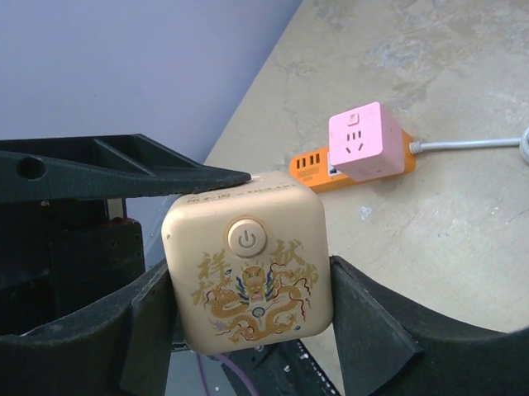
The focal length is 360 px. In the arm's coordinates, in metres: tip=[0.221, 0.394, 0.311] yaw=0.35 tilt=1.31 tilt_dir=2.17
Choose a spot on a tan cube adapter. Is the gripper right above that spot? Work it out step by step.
Tan cube adapter: pixel (244, 231)
Where the gripper would land: (462, 315)
Error right in the picture ≈ 0.022 m (measured parallel to the ground, though from here the point appears left of the landing spot)
Error up in the picture ≈ 0.004 m
Picture right, in the arm's axes = (cos(yaw), sin(yaw)) = (cos(0.35), sin(0.35)) = (0.939, 0.343)
Picture up, in the arm's axes = (-sin(yaw), cos(yaw)) = (-0.343, 0.939)
Move = error right × picture right + error up × picture up = 0.022 × (0.939, 0.343) + 0.004 × (-0.343, 0.939) = (0.019, 0.011) m
Goal = tip + move = (0.221, 0.394) + (0.019, 0.011) = (0.240, 0.405) m
Distance to move = √(0.019² + 0.011²) = 0.022 m
Lined up (within 0.02 m)? 0.022 ≥ 0.02, so no
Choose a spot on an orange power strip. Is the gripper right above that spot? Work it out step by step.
Orange power strip: pixel (312, 171)
Where the gripper would land: (462, 315)
Error right in the picture ≈ -0.131 m
Error up in the picture ≈ 0.187 m
Picture right, in the arm's axes = (cos(yaw), sin(yaw)) = (cos(0.35), sin(0.35)) = (0.939, 0.343)
Picture up, in the arm's axes = (-sin(yaw), cos(yaw)) = (-0.343, 0.939)
Move = error right × picture right + error up × picture up = -0.131 × (0.939, 0.343) + 0.187 × (-0.343, 0.939) = (-0.187, 0.131) m
Goal = tip + move = (0.221, 0.394) + (-0.187, 0.131) = (0.034, 0.525) m
Distance to move = √((-0.187)² + 0.131²) = 0.228 m
Lined up (within 0.02 m)? 0.228 ≥ 0.02, so no
